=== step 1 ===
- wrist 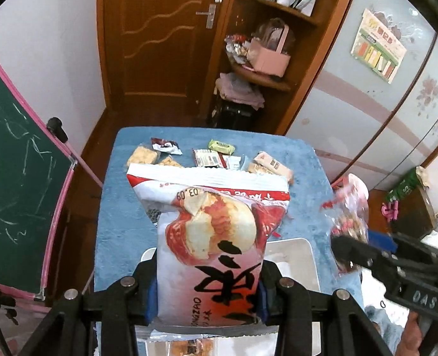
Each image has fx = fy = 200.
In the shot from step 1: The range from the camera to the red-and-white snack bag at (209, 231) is 7.5 cm.
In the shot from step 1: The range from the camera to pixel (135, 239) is 36.0 cm.
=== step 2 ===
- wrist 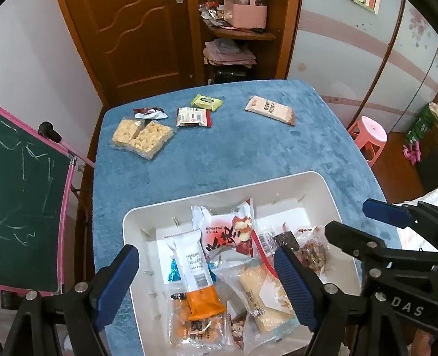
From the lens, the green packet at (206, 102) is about 48.0 cm away.
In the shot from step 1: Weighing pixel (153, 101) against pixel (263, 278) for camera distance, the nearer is pixel (263, 278).
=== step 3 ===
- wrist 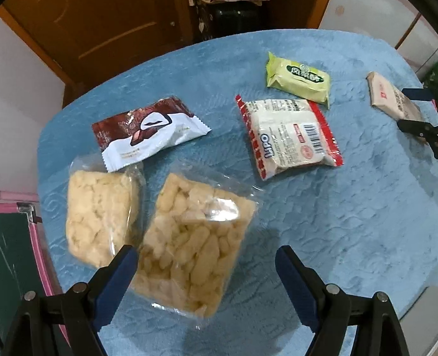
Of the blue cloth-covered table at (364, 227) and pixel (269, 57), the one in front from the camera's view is the blue cloth-covered table at (364, 227).
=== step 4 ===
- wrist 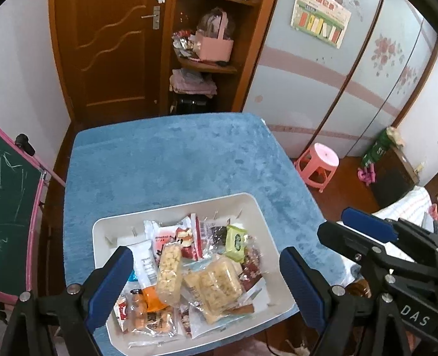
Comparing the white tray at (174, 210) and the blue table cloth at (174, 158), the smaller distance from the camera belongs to the white tray.
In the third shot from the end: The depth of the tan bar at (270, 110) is 47.1 cm.
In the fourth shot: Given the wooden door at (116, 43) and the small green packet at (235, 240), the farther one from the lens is the wooden door.
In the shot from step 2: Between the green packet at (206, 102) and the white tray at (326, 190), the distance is 35.6 cm.
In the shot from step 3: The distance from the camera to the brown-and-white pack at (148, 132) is 13.2 cm.
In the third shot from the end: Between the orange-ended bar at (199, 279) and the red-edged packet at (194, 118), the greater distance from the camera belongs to the red-edged packet.
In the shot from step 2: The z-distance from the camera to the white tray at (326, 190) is 28.0 cm.
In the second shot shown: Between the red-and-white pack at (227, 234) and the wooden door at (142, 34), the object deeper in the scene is the wooden door.
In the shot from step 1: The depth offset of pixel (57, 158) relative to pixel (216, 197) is 40.2 cm.
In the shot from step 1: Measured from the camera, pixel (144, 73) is 131.8 cm away.
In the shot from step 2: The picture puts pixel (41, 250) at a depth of 35.6 cm.
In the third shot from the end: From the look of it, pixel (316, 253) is 28.0 cm from the camera.
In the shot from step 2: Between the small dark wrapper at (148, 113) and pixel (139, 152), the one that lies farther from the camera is the small dark wrapper at (148, 113).
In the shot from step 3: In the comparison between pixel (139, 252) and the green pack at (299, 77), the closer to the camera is pixel (139, 252).
